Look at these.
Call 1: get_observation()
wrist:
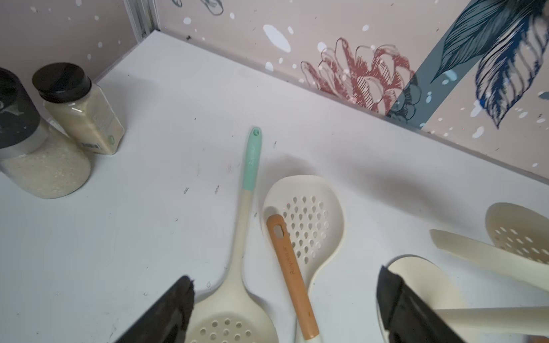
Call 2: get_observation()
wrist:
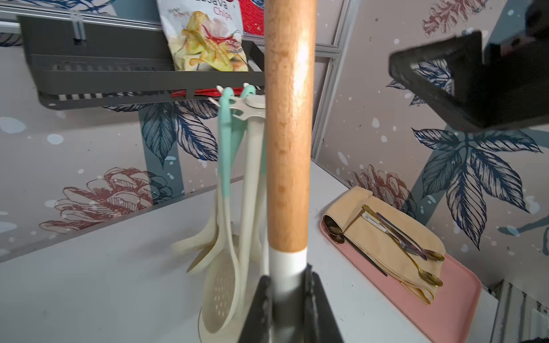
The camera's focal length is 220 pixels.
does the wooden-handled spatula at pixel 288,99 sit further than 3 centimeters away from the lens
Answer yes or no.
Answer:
yes
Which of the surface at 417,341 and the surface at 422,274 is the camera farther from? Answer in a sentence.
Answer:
Comparing the surface at 422,274 and the surface at 417,341, the more distant object is the surface at 422,274.
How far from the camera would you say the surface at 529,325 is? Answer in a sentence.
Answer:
From where the picture was taken, the surface at 529,325 is about 52 centimeters away.
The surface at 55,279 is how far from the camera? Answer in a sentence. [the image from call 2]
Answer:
The camera is separated from the surface at 55,279 by 47 centimeters.
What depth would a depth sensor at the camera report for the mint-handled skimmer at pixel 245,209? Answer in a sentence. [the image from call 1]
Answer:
From the lens, the mint-handled skimmer at pixel 245,209 is about 31 centimeters away.
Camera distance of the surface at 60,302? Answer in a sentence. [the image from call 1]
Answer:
The surface at 60,302 sits 24 centimeters from the camera.
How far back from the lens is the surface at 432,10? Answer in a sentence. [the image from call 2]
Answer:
The surface at 432,10 has a depth from the camera of 57 centimeters.
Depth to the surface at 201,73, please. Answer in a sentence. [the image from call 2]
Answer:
Along the camera's viewing axis, the surface at 201,73 is 40 centimeters out.
